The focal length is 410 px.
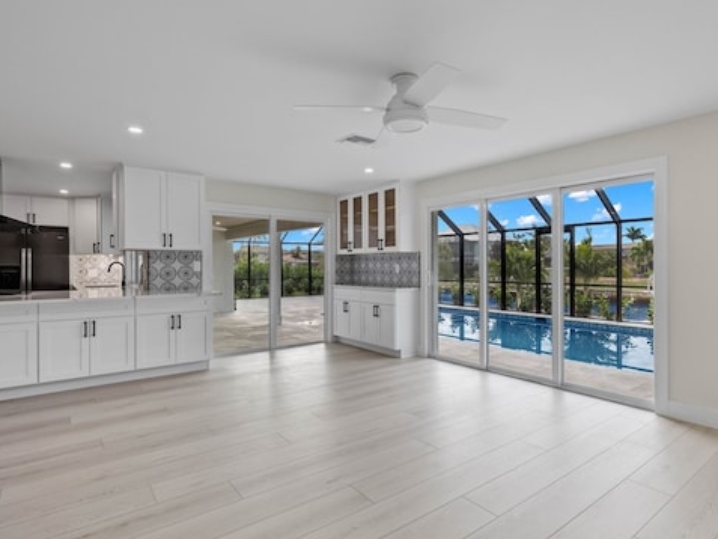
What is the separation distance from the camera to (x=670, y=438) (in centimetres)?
270

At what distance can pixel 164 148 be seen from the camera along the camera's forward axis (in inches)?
164

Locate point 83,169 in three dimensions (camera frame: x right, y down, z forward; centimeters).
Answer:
(-312, -114, 499)

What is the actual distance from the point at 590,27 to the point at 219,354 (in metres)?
5.39

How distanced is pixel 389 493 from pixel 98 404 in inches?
118

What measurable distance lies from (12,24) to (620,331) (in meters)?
5.47

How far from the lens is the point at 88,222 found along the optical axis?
6.36 m

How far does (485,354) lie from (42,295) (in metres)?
4.85

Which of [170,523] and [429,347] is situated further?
[429,347]

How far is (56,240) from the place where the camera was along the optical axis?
6008mm

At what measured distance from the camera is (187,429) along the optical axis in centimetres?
317

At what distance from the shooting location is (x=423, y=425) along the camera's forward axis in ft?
10.1

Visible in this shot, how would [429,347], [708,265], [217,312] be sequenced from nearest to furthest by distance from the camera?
1. [708,265]
2. [429,347]
3. [217,312]

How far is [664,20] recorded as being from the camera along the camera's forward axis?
5.95 ft

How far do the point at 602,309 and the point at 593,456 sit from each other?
213 cm

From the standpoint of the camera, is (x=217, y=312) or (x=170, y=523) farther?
(x=217, y=312)

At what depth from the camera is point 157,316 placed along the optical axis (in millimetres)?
4826

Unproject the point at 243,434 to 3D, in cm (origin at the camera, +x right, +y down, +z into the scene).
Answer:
(-82, 119, 304)

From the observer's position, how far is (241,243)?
639 centimetres

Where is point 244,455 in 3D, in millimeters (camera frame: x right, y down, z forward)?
(-719, 1192, 2701)

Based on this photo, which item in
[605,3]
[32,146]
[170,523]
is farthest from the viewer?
[32,146]

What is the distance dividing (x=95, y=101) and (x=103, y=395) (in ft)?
8.88

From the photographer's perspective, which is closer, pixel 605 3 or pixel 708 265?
pixel 605 3
